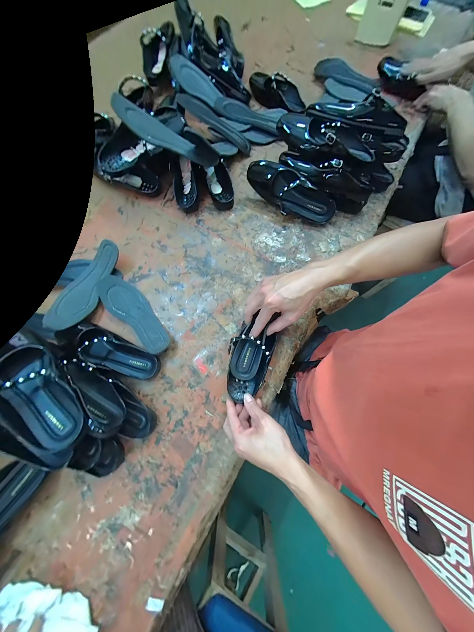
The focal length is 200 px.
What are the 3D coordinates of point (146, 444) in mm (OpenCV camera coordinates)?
(-173, 246, 384)

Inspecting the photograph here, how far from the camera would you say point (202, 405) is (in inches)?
16.01

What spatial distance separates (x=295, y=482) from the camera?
0.281 m

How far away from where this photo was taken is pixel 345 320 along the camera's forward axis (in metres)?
0.877

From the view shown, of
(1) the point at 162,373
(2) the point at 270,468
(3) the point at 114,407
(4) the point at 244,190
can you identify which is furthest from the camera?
(4) the point at 244,190

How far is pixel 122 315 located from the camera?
44.7 centimetres

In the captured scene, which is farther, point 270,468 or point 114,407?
point 114,407

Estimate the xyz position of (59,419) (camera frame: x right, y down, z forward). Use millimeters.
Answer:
(-256, 150, 290)

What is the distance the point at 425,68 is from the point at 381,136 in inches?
14.27

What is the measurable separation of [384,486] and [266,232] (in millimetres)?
497

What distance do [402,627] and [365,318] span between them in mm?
796

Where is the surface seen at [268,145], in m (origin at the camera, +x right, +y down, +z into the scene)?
(0.093, -0.500, 0.588)

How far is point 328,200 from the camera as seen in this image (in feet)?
1.578

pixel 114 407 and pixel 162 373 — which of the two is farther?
pixel 162 373

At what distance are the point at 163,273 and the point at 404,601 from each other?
61.3cm

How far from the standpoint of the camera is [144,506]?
358mm

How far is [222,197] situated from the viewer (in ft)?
1.733

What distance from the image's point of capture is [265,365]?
1.279 ft

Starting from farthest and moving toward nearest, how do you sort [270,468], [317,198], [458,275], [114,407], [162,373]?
[317,198]
[162,373]
[114,407]
[270,468]
[458,275]

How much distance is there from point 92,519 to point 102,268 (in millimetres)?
482

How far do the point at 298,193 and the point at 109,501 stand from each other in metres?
0.752

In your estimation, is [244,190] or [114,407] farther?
[244,190]

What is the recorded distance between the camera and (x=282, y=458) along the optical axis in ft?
0.958
